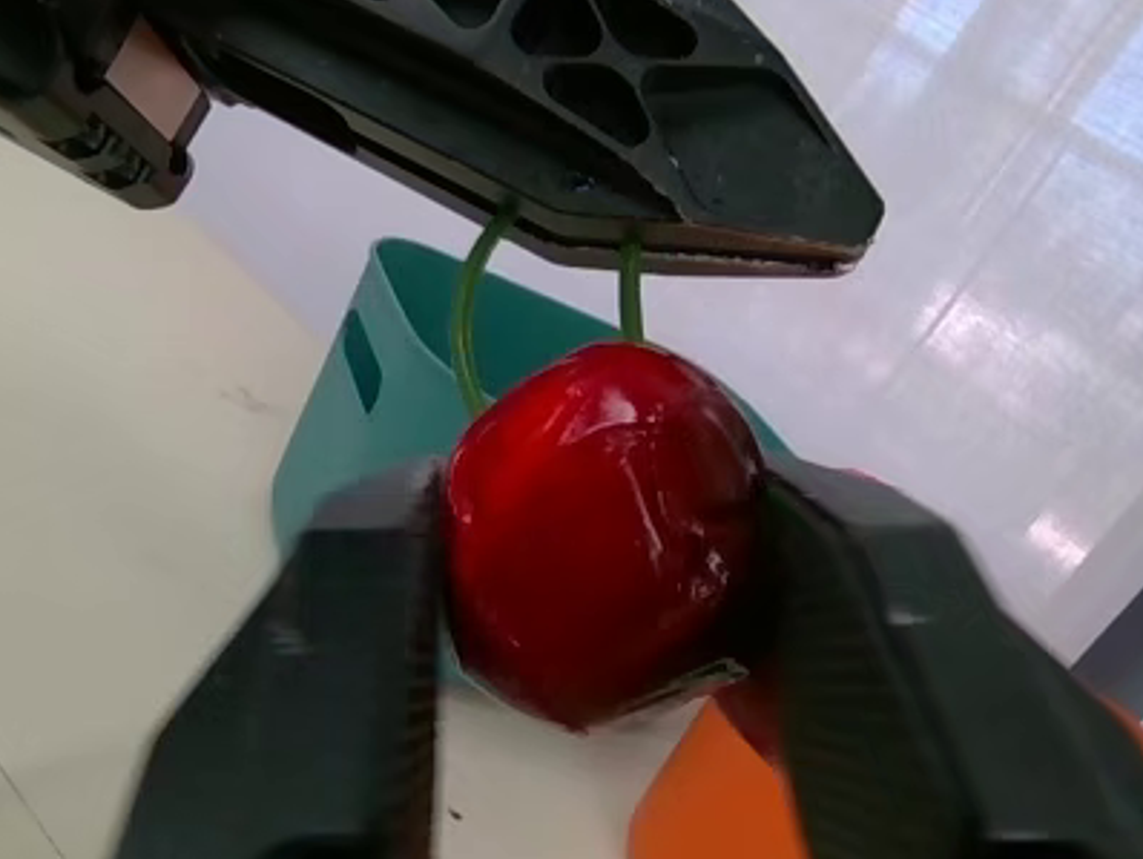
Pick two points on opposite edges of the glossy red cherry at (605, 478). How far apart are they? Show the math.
True span ≈ 3.1 cm
Edges: (605, 343), (605, 722)
Span in pixels = 722 − 343 = 379 px
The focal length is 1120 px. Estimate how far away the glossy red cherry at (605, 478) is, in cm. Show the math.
Distance from the camera = focal length × true span / span in pixels = 1120 × 3.1 / 379 = 9.2 cm
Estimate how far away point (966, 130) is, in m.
0.689
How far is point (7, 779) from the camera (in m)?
0.354
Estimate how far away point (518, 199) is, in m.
0.106
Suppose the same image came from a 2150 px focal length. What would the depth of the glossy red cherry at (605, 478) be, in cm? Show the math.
Distance from the camera = focal length × true span / span in pixels = 2150 × 3.1 / 379 = 17.6 cm
